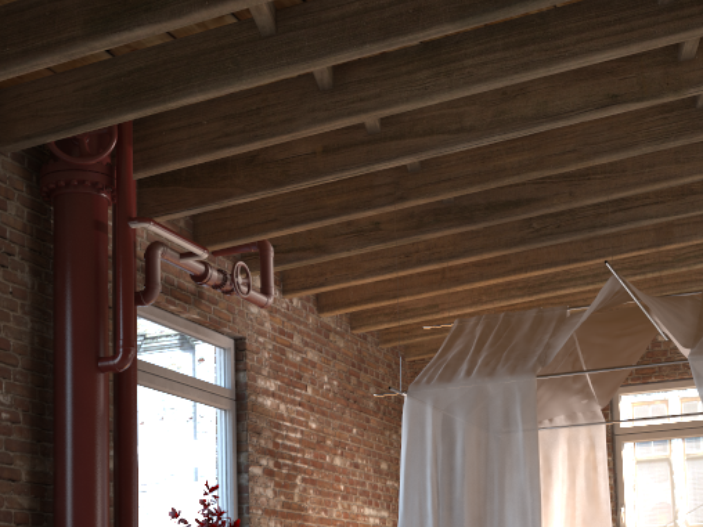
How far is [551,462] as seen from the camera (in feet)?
26.9

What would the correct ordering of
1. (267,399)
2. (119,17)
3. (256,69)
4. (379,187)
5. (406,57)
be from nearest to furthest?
(119,17) → (256,69) → (406,57) → (379,187) → (267,399)

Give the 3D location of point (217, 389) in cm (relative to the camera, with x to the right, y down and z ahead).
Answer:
(-83, 78, 766)

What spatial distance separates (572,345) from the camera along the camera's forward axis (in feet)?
24.9

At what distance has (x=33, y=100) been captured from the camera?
595 centimetres

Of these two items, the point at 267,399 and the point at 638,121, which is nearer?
the point at 638,121

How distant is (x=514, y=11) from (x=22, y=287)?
103 inches

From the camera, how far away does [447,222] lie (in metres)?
7.54

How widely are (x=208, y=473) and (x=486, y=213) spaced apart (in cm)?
231

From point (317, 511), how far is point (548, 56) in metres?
4.12

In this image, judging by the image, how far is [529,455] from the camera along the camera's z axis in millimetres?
6365

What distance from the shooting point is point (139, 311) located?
700cm

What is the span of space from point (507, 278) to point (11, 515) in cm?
411

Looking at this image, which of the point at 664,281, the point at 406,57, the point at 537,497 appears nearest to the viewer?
the point at 406,57

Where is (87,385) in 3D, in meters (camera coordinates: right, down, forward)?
(-1.24, 0.57, 5.82)

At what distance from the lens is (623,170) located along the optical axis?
23.5 feet

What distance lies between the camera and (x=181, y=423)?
7.24 meters

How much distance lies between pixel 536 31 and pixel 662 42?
57 centimetres

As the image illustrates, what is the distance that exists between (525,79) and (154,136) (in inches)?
74.8

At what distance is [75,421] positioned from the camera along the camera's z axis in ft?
18.9

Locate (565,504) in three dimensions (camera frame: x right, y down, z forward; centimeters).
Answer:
(144, 160, 801)

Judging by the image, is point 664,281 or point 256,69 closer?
point 256,69

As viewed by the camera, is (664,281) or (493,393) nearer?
(493,393)
